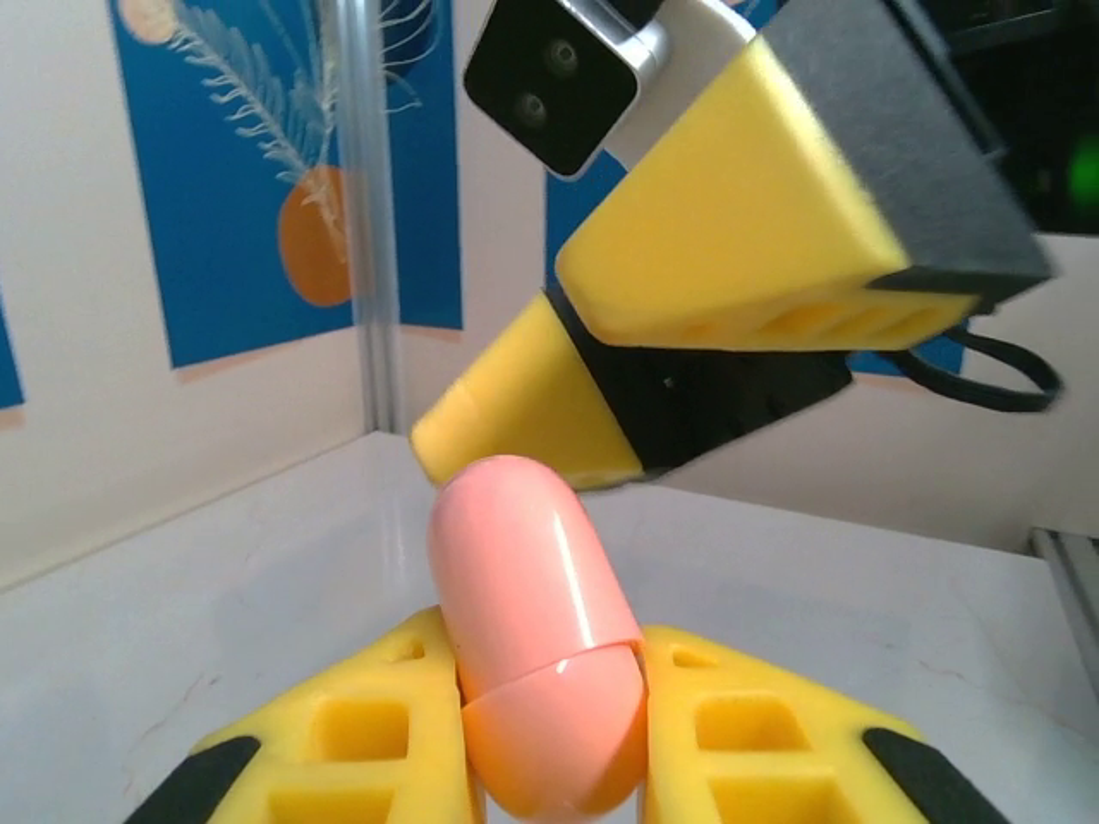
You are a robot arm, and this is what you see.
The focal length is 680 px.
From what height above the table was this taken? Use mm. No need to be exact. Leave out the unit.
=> 280
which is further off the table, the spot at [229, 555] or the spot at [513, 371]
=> spot at [513, 371]
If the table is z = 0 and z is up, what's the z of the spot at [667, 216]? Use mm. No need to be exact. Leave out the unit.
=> 278
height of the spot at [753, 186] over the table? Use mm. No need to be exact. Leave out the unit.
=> 281
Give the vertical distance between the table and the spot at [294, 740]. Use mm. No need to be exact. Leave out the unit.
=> 232
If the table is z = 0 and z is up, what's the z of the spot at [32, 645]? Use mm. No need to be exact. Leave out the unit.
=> 0
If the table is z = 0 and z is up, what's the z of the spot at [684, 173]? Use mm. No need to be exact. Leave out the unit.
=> 283
